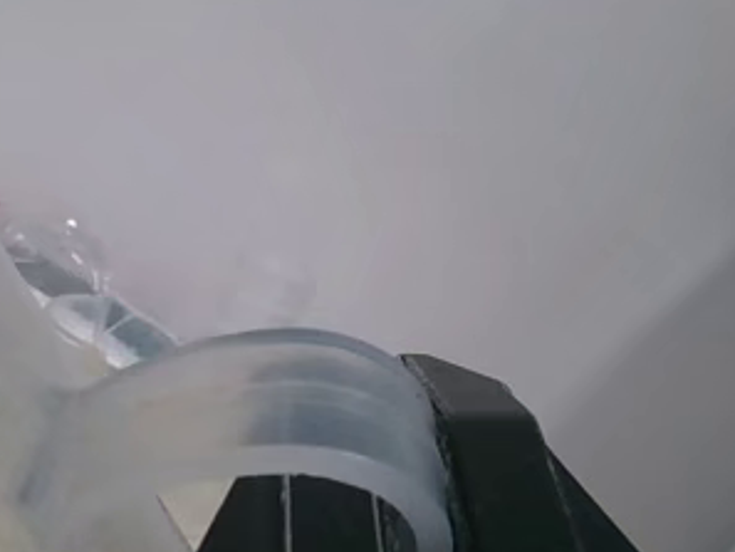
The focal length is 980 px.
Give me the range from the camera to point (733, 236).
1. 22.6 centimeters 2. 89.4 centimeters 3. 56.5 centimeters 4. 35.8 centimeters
2
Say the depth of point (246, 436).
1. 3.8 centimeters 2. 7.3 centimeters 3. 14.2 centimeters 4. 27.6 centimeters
2
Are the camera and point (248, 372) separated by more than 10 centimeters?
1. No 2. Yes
1
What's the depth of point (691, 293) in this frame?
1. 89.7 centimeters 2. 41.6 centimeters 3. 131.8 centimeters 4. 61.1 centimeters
1
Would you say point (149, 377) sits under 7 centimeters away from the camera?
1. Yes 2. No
2
